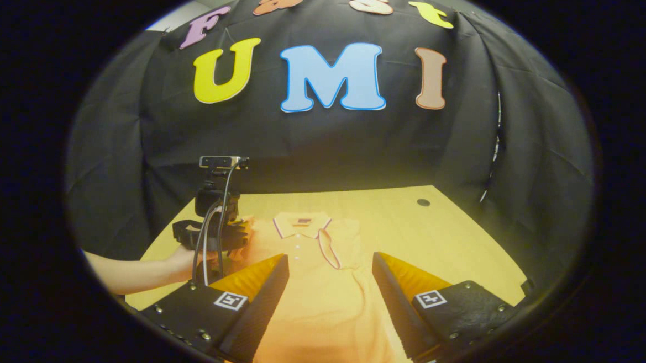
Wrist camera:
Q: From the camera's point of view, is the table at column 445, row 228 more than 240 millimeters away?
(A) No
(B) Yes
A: (B)
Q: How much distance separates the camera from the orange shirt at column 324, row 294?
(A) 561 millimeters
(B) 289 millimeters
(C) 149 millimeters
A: (B)
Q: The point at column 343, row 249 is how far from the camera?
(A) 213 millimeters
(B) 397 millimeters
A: (B)
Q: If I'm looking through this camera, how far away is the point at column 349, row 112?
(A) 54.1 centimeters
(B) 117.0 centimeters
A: (A)
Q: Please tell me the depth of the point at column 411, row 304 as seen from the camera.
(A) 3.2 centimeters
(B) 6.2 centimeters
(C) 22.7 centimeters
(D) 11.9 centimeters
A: (B)
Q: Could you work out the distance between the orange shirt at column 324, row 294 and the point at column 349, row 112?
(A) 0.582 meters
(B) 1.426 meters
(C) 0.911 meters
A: (A)
